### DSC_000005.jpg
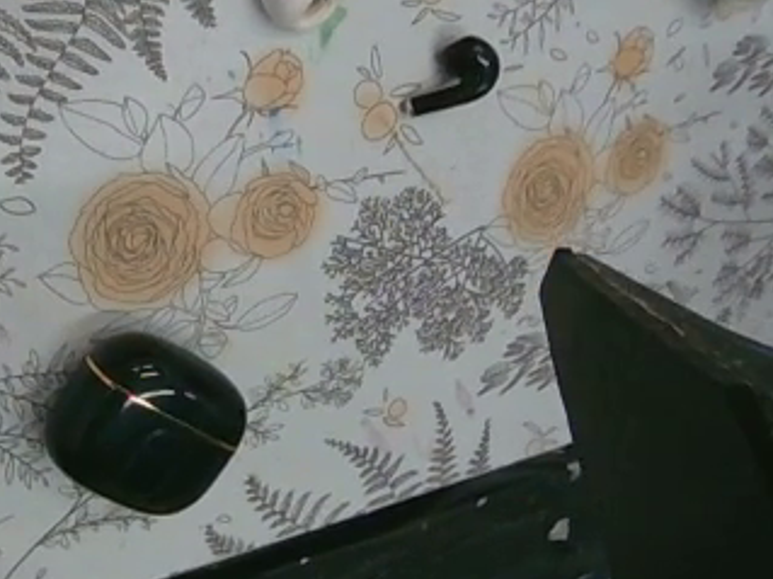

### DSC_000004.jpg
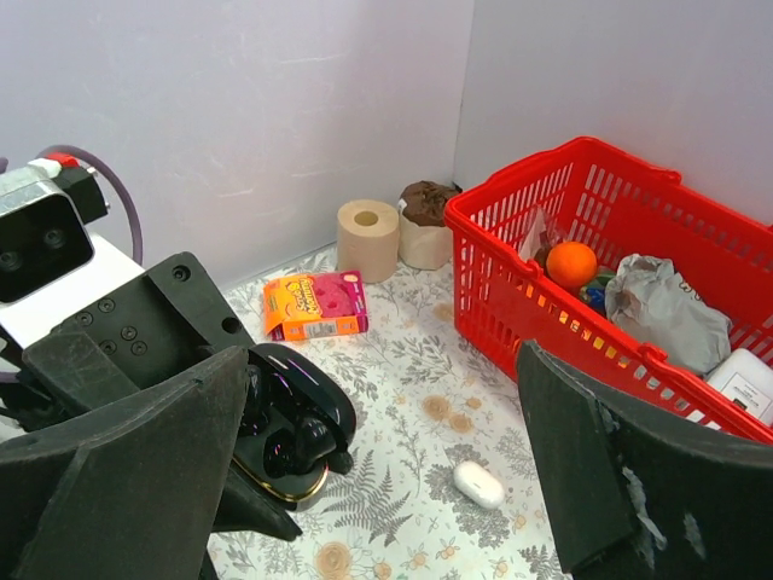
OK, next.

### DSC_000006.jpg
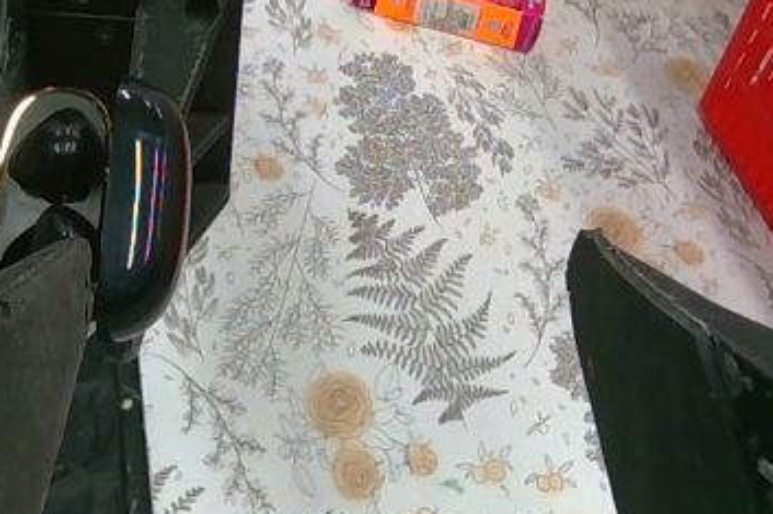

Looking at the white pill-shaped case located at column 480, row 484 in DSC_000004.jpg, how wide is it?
Approximately 0.039 m
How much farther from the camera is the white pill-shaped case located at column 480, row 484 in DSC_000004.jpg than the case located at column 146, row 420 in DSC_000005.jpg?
0.330 m
